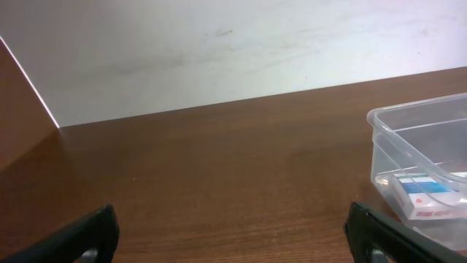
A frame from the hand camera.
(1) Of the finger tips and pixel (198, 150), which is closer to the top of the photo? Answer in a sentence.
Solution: Pixel (198, 150) is nearer the top of the photo than the finger tips.
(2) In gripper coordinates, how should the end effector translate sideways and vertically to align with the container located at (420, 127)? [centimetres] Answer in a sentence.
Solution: Go 23.4 cm right and 5.2 cm down.
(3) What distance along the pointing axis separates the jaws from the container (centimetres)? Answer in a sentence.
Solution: The container is 19.6 cm ahead.
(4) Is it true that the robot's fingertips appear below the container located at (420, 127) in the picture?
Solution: Yes.
